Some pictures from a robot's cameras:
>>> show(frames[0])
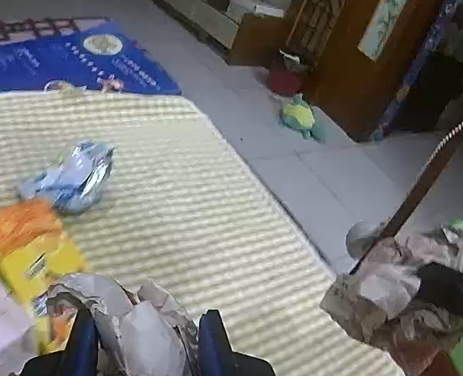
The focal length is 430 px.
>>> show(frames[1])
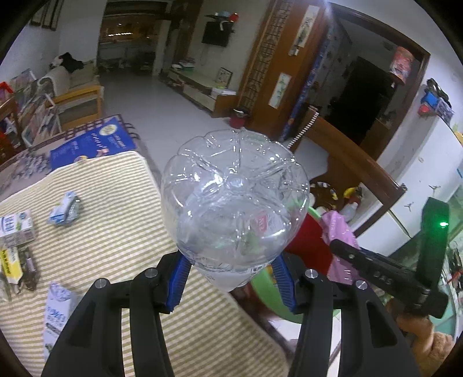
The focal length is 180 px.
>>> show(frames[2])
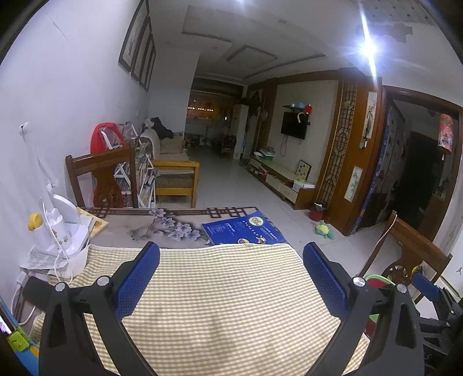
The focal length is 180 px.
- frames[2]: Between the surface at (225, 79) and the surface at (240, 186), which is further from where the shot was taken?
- the surface at (225, 79)
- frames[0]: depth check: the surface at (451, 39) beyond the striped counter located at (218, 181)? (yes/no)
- yes
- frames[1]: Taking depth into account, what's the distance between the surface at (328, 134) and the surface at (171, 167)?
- 0.54 metres
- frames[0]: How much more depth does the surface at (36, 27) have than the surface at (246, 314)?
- 0.26 metres
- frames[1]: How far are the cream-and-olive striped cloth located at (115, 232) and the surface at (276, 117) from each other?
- 2.21 metres
